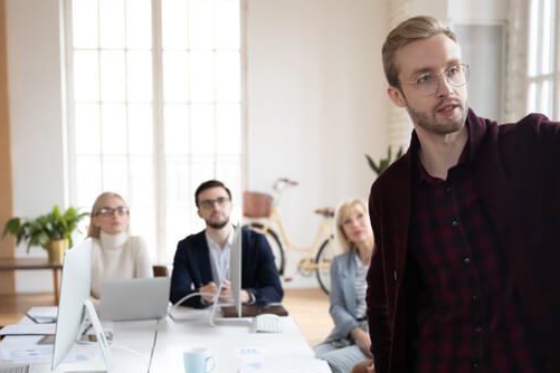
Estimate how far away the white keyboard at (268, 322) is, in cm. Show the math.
Edge pixels: (253, 323), (283, 323)
True span ≈ 12.2 cm
Span in the image = 283 - 253 = 30 px
Focal length ≈ 800 px
Depth = focal length · true span / span in the image = 800 · 12.2 / 30 = 325.3 cm
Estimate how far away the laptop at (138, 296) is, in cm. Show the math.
Edge pixels: (98, 300), (168, 297)
True span ≈ 30.1 cm
Span in the image = √((168 - 98)² + (300 - 297)²) = 70 px
Depth = focal length · true span / span in the image = 800 · 30.1 / 70 = 344.0 cm
